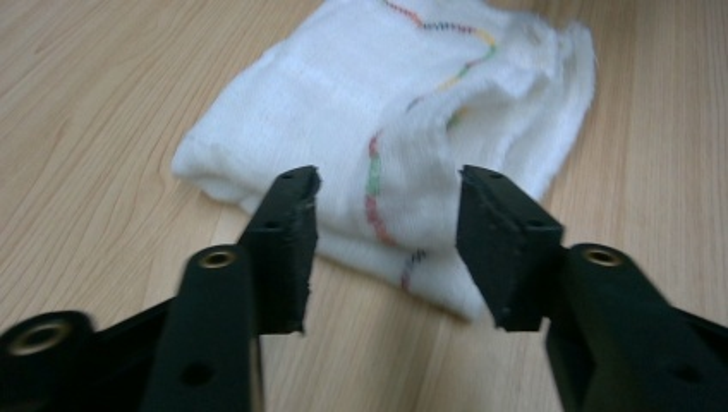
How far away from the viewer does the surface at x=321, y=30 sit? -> Approx. 161 millimeters.
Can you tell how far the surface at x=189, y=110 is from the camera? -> Approx. 196 millimeters.
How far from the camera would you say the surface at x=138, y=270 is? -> Approx. 155 millimeters.
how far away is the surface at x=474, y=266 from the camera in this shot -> Approx. 88 millimeters.
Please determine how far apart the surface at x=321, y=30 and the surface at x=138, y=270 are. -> Approx. 128 millimeters.
